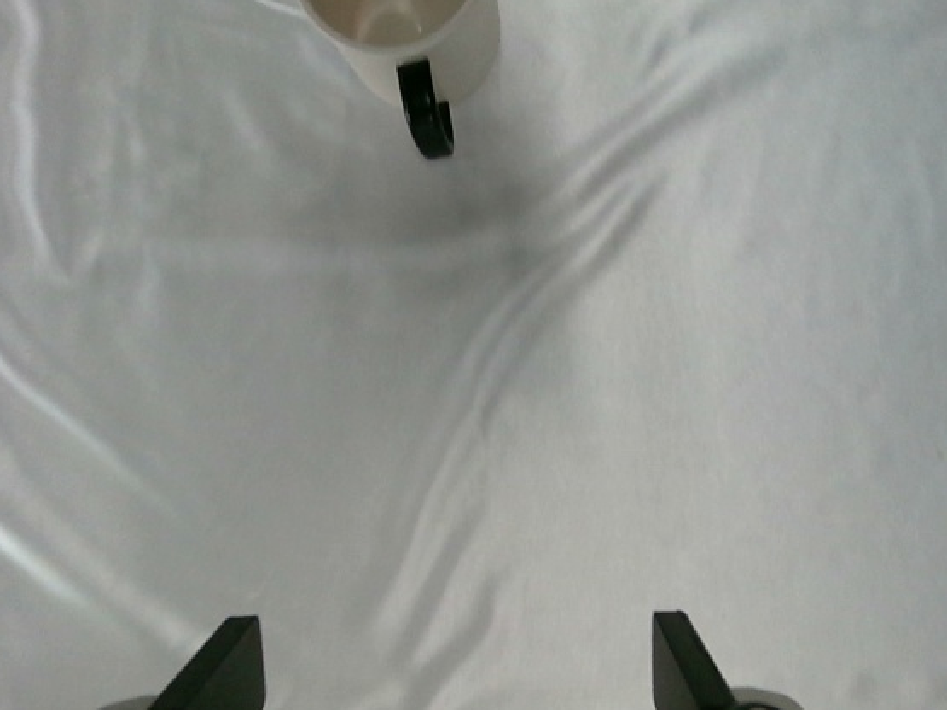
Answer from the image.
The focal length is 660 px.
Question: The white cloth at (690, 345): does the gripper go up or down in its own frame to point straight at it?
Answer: Up.

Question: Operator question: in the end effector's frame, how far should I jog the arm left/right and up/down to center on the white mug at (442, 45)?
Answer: Left: 1.4 centimetres and up: 19.4 centimetres.

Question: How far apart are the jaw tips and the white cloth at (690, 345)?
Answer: 24.8 centimetres.

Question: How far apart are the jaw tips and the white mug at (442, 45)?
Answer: 24.9 centimetres.

